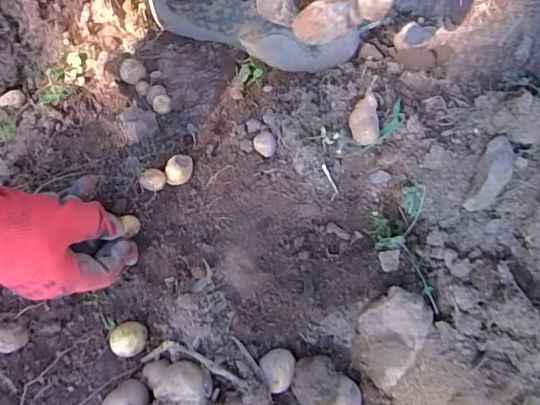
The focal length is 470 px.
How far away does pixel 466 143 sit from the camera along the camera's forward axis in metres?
0.373

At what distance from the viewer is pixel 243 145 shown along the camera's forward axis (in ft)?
1.316

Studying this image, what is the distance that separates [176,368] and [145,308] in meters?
0.062

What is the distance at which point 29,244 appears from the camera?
29.3cm

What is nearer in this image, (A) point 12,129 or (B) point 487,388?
(B) point 487,388

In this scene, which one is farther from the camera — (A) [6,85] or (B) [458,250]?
(A) [6,85]

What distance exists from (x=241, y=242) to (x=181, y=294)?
0.213ft

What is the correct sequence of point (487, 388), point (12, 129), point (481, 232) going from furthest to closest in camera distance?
point (12, 129)
point (481, 232)
point (487, 388)

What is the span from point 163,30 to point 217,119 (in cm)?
13.8

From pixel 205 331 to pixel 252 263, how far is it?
0.219ft

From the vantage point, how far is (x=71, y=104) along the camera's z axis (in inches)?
18.17

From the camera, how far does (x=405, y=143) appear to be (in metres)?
0.388

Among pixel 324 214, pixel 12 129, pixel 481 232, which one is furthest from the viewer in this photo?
pixel 12 129

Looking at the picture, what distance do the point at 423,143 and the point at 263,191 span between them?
0.452ft

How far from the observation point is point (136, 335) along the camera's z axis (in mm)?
368

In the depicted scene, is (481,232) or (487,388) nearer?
(487,388)

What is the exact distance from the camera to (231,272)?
0.383 m

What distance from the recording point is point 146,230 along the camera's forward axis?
0.393 meters

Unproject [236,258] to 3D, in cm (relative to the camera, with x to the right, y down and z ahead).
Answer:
(-2.8, 4.6, 38.6)

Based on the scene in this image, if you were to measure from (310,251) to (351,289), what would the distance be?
4.7cm

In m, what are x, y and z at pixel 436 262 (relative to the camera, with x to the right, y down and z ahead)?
(0.131, 0.047, 0.366)

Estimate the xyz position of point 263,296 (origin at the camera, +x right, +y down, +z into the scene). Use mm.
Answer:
(-5, 77, 378)

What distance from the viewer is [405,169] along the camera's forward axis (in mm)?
383
